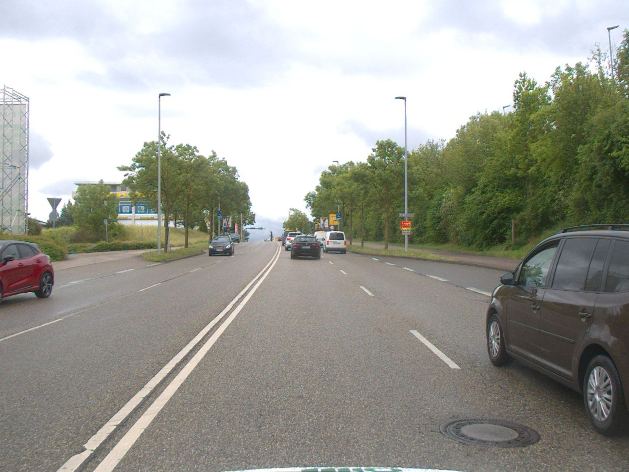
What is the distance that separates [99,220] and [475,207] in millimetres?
39238

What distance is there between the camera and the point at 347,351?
8348 mm

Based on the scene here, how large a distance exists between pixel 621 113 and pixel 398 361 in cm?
1926

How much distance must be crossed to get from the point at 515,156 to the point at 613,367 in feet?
117

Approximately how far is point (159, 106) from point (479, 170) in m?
21.8

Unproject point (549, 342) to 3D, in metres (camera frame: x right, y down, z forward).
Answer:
(2.27, 0.98, 6.12)

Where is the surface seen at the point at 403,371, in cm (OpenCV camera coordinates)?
(101, 146, 718)

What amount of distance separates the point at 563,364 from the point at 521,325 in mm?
1253

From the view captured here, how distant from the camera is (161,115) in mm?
41971

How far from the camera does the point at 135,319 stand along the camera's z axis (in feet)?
38.6

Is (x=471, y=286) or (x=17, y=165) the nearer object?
(x=471, y=286)

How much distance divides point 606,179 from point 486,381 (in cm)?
1915

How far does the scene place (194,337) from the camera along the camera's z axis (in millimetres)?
9406

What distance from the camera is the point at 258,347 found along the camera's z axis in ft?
28.2

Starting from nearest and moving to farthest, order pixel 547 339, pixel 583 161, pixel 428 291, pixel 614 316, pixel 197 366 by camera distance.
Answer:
pixel 614 316 → pixel 547 339 → pixel 197 366 → pixel 428 291 → pixel 583 161

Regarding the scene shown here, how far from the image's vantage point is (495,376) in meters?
6.99

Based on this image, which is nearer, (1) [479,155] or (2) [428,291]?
(2) [428,291]

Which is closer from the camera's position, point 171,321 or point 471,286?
point 171,321

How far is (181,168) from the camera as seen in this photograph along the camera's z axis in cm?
4647

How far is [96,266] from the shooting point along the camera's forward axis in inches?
1266

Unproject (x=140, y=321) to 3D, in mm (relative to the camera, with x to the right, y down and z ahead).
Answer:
(-3132, 1461, 11443)

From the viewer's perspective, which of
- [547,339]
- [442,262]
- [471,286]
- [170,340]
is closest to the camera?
[547,339]

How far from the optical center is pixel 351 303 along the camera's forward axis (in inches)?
552
